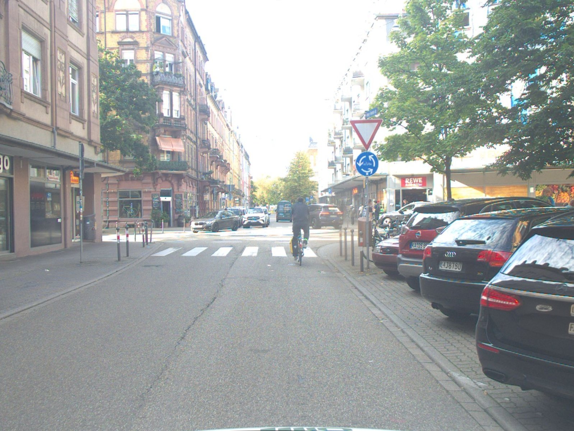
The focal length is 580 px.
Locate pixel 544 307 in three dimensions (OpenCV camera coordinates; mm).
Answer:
(1739, 589, 3945)

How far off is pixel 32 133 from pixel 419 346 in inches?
645

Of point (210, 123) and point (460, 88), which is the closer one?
point (460, 88)

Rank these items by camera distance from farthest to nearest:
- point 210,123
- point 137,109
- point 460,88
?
point 210,123 → point 137,109 → point 460,88

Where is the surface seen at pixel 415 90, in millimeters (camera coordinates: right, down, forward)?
(4499, -4167, 20385)

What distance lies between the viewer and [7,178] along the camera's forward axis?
17.2 metres

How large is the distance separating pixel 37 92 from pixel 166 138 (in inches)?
1111

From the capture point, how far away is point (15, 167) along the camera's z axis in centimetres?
1737

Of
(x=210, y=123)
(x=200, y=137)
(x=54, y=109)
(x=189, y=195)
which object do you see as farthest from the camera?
(x=210, y=123)

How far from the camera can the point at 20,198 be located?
17739mm

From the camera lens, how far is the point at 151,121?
138ft

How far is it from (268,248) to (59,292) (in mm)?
11750

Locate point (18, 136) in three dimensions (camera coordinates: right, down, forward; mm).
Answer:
(-8432, -2364, 18014)

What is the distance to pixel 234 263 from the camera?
54.4ft

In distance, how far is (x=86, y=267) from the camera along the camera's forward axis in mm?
15123

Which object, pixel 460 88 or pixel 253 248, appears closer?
pixel 460 88

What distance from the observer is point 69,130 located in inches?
872

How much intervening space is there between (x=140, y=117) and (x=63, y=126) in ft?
68.3

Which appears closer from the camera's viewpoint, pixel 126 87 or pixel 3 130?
pixel 3 130

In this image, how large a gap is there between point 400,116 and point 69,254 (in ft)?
39.7

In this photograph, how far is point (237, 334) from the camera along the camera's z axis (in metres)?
7.19

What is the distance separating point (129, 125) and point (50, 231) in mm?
29075

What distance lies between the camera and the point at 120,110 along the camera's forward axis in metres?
42.0
